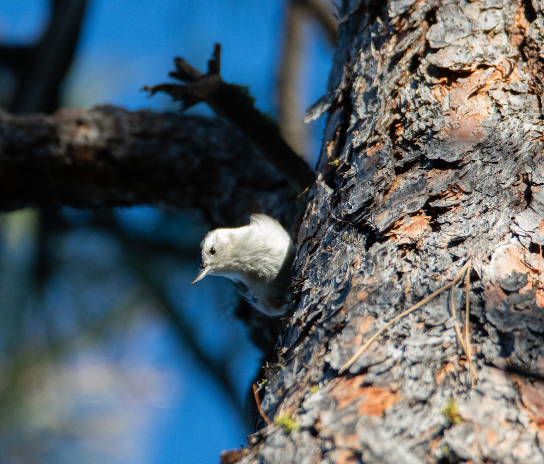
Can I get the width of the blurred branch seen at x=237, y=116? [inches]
1.1 inches
